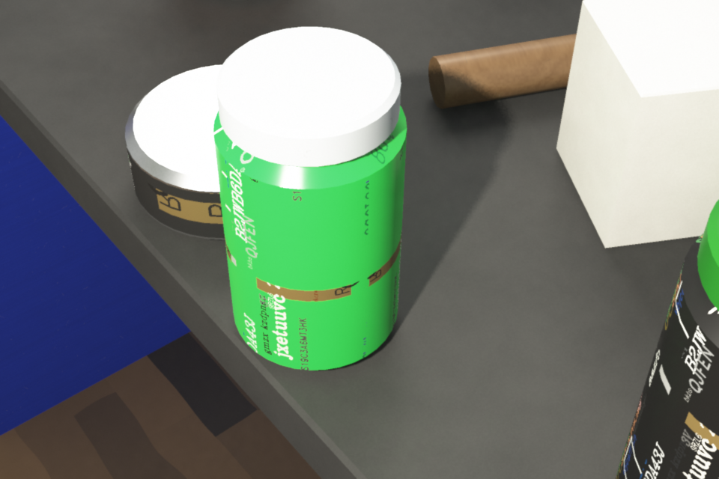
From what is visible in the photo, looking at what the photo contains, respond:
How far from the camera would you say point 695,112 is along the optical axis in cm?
40.3

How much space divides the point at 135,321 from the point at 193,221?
2.735ft

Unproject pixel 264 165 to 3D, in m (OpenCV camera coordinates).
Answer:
(-0.030, -0.023, 0.333)

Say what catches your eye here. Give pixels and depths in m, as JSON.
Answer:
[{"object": "jar", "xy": [311, 194], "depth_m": 0.332}]

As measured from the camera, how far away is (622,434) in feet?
1.25

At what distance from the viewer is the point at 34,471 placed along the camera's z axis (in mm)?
1175

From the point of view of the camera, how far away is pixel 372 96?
0.33 meters

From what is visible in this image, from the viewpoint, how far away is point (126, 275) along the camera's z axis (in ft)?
3.90

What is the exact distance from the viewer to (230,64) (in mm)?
343

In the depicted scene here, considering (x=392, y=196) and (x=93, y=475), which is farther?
(x=93, y=475)

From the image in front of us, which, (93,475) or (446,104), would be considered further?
(93,475)

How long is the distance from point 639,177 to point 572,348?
7.3cm

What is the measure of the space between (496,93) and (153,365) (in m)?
0.86

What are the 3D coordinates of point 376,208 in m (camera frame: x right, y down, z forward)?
(0.005, -0.010, 0.348)

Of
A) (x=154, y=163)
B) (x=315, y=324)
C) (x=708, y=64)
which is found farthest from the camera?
(x=154, y=163)

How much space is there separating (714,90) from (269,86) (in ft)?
0.56

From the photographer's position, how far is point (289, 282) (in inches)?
14.23

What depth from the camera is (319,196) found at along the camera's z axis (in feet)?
1.09
